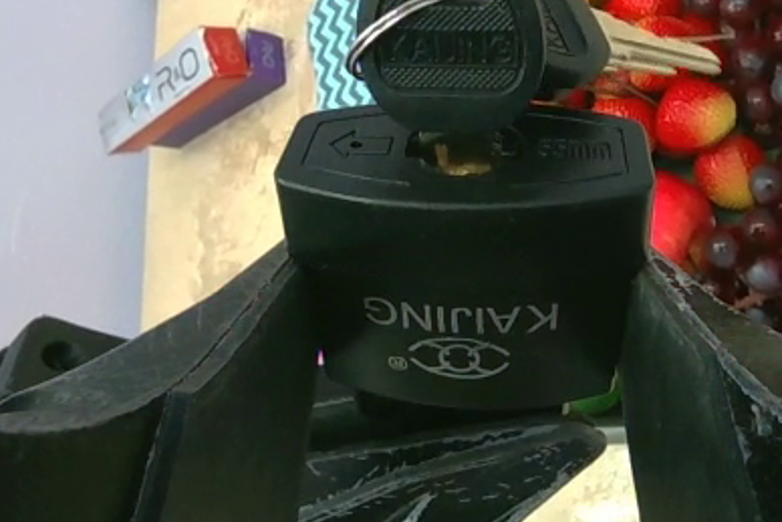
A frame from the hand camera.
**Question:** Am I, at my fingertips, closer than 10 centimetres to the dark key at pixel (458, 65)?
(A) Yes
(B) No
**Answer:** (A) Yes

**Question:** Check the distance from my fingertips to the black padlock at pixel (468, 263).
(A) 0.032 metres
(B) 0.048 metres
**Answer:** (A) 0.032 metres

